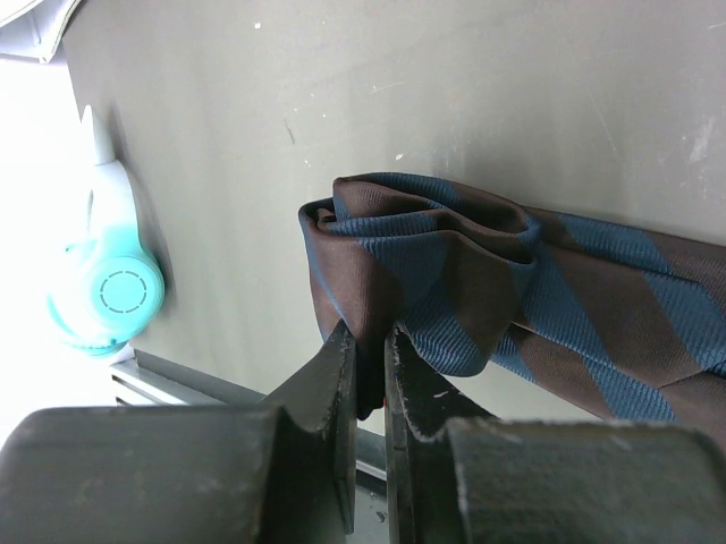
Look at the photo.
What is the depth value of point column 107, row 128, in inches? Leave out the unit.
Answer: 16.0
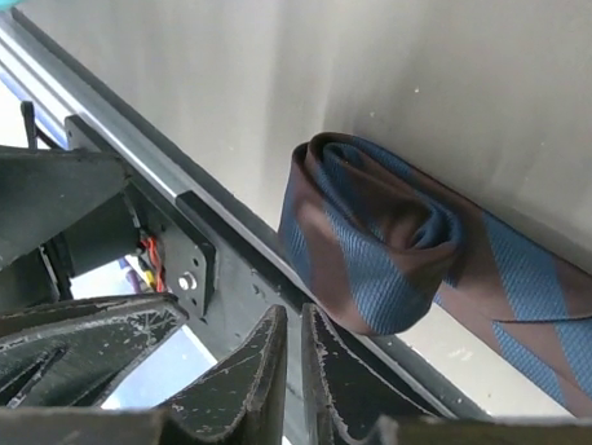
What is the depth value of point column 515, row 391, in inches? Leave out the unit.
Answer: 7.6
